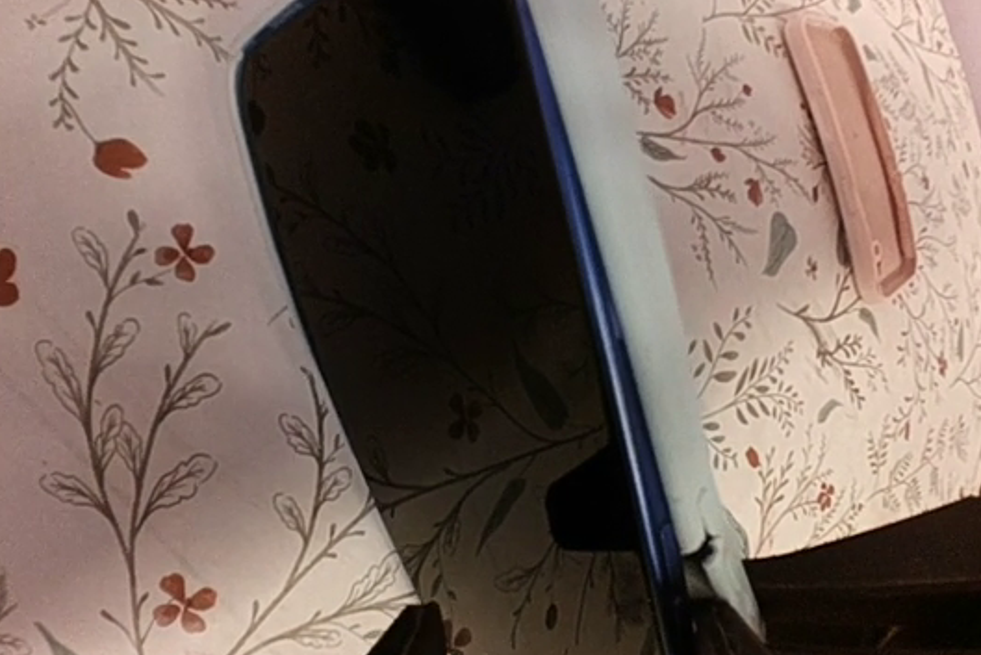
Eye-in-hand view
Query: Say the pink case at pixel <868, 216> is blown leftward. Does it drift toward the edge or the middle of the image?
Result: the middle
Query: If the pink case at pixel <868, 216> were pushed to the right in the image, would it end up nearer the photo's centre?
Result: no
